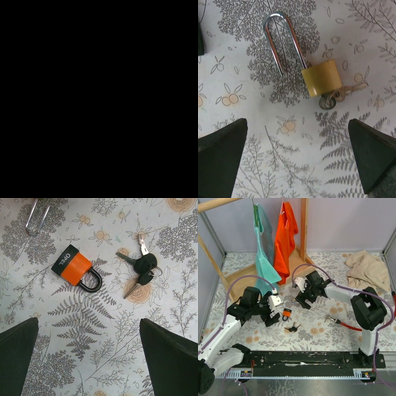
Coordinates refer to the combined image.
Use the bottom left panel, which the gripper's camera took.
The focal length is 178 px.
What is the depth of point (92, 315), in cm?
26.9
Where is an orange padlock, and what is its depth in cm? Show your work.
Location: (77, 269)
Opposite edges: (60, 256), (99, 288)
Apparent size = sqrt((99 - 60)^2 + (288 - 256)^2) = 50 px
Physical size: about 7.2 cm
Distance from the camera = focal length * physical size / apparent size = 178 * 7.2 / 50 = 25.6 cm
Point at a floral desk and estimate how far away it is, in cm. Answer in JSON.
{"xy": [180, 235], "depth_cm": 25.6}
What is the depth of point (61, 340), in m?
0.27
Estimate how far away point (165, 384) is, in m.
0.10
